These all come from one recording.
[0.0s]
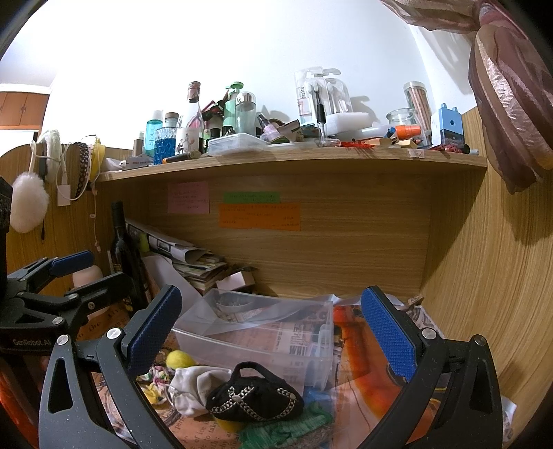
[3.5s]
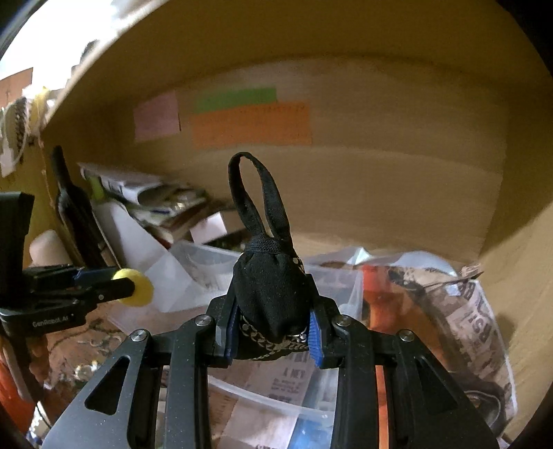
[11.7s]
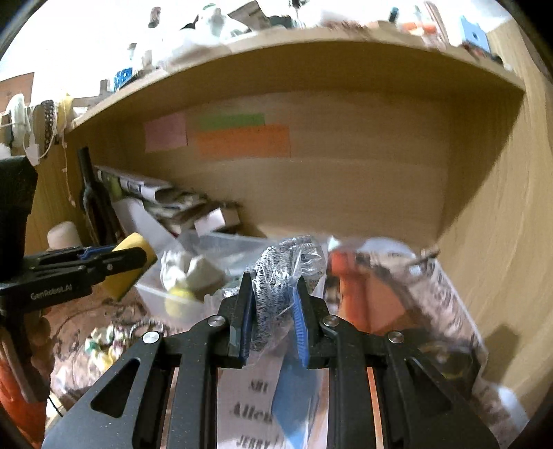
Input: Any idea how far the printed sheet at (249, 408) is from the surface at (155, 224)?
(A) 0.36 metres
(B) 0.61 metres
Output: A
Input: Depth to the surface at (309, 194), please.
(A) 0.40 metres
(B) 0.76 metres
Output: A
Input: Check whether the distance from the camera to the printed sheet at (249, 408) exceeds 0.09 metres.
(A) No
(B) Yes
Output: B
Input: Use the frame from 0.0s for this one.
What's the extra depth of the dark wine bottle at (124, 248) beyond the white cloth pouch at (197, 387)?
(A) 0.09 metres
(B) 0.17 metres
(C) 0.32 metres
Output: B
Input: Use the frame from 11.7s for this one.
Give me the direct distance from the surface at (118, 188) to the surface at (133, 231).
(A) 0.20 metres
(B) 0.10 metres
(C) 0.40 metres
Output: B
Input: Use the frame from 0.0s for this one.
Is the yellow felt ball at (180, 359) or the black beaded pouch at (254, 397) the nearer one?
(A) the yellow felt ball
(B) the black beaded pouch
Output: B
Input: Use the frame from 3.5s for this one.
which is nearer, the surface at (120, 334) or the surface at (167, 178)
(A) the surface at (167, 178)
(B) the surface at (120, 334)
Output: B
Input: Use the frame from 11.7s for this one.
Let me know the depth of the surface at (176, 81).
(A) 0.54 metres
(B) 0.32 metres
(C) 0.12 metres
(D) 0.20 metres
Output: D
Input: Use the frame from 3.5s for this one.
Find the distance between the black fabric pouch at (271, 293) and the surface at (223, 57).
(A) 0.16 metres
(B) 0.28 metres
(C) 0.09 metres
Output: B
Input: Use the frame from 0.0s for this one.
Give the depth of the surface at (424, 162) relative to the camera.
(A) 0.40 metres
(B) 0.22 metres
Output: B
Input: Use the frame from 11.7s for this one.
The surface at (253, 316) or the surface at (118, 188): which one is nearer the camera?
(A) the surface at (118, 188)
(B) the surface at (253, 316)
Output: B
